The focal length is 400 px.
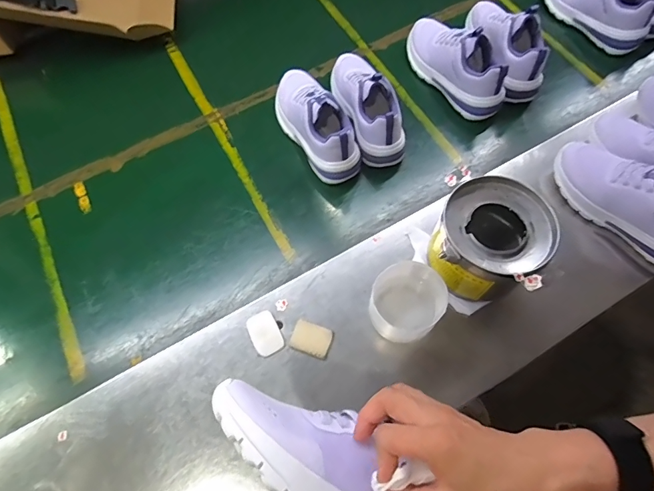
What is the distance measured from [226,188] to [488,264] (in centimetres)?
44.8

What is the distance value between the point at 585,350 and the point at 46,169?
147.6 cm

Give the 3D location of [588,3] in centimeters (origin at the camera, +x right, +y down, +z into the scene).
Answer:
(51.5, -47.5, 79.2)

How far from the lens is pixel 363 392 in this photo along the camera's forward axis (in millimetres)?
538

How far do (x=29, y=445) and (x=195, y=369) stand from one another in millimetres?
219

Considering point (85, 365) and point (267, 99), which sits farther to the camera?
point (267, 99)

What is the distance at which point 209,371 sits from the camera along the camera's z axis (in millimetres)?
544

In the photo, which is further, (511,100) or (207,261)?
(511,100)

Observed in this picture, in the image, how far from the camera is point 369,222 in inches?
26.01

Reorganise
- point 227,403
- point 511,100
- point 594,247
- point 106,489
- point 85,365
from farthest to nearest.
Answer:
point 511,100 → point 594,247 → point 85,365 → point 106,489 → point 227,403

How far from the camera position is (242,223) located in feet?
2.198

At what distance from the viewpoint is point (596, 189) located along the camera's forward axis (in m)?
0.588

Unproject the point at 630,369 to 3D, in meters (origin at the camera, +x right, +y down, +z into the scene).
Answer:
(0.871, 0.356, 1.140)

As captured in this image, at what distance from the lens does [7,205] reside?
694mm

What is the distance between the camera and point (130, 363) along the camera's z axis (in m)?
0.577

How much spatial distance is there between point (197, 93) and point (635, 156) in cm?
76.1

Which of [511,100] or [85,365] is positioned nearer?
[85,365]

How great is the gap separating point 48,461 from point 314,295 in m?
0.392

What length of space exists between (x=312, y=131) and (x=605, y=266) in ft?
1.706

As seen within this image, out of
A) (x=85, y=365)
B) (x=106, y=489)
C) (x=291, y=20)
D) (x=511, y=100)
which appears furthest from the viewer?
(x=291, y=20)

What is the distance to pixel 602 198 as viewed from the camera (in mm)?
587

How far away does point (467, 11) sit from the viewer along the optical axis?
83.4cm

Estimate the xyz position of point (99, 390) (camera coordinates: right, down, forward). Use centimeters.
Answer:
(-30.1, 19.2, 53.3)
